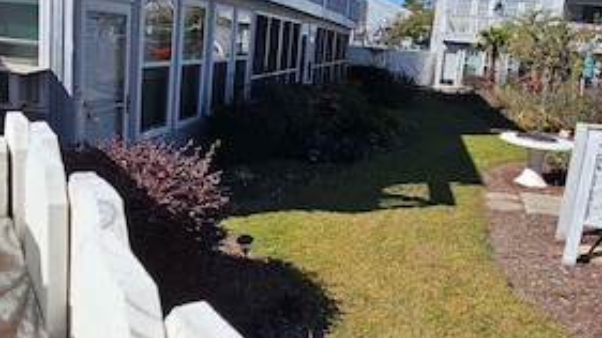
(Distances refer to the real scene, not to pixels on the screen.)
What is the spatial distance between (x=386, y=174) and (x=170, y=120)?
149 inches

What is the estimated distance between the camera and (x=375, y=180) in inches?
370

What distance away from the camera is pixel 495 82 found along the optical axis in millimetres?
26452

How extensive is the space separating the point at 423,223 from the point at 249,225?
7.21 feet

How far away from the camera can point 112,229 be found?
105cm

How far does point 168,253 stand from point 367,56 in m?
30.1

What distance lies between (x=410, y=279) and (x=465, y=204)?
3.09m

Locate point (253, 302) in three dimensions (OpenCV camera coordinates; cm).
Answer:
(-37, 105, 485)

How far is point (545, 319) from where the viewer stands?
5229mm

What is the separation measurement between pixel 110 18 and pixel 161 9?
1.28 meters

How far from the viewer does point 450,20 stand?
31817 millimetres

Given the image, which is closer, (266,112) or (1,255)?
(1,255)

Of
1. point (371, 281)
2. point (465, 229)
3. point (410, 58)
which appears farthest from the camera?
point (410, 58)

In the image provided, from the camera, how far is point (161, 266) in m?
3.55

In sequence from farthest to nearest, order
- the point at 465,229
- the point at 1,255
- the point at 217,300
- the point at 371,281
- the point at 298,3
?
the point at 298,3
the point at 465,229
the point at 371,281
the point at 217,300
the point at 1,255

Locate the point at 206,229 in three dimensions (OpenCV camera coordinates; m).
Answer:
(-0.70, 0.44, 4.49)

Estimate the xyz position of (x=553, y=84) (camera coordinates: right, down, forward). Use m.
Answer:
(8.51, -2.88, 19.93)

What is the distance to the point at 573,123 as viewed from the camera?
601 inches

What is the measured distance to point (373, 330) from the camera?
15.8 feet

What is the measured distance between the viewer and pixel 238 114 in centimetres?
931

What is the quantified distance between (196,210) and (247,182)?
13.0 feet

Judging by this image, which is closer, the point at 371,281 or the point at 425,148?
the point at 371,281
